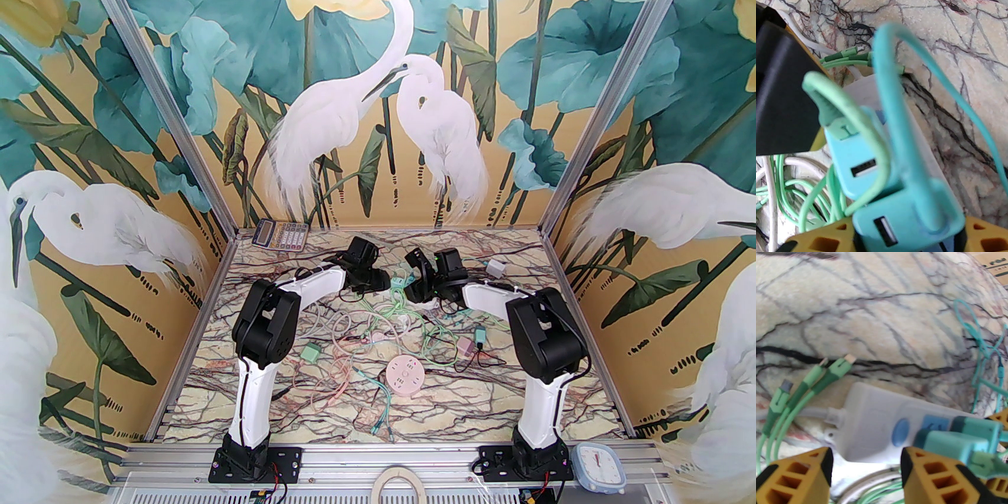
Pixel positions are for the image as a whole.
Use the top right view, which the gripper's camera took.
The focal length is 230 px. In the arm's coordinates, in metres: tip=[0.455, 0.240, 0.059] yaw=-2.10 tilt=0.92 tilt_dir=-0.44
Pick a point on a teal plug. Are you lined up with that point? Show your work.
Teal plug: at (906, 221)
Where the gripper would land if lowered vertically: (916, 212)
Gap right in the picture: about -0.002 m
Gap up in the picture: about -0.002 m
Picture right, in the arm's axes = (cos(yaw), sin(yaw)) = (cos(-2.10), sin(-2.10)) = (-0.505, -0.863)
Picture up, in the arm's axes = (-sin(yaw), cos(yaw)) = (0.863, -0.505)
Move = gap right * picture right + gap up * picture up = -0.002 * (-0.505, -0.863) + (-0.002) * (0.863, -0.505) = (-0.001, 0.003) m
Target = tip + move = (0.455, 0.240) + (-0.001, 0.003) = (0.454, 0.243) m
Distance to move = sqrt((-0.001)^2 + 0.003^2) = 0.003 m
Lined up (within 0.02 m)? 0.003 < 0.02, so yes
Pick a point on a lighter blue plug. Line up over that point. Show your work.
Lighter blue plug: at (858, 160)
Where the gripper would land if lowered vertically: (916, 212)
Gap right in the picture: about -0.023 m
Gap up in the picture: about 0.022 m
Picture right, in the arm's axes = (cos(yaw), sin(yaw)) = (cos(-2.10), sin(-2.10)) = (-0.505, -0.863)
Picture up, in the arm's axes = (-sin(yaw), cos(yaw)) = (0.863, -0.505)
Move = gap right * picture right + gap up * picture up = -0.023 * (-0.505, -0.863) + 0.022 * (0.863, -0.505) = (0.031, 0.009) m
Target = tip + move = (0.455, 0.240) + (0.031, 0.009) = (0.486, 0.249) m
Distance to move = sqrt(0.031^2 + 0.009^2) = 0.032 m
Already lined up (within 0.02 m)? 0.032 >= 0.02, so no
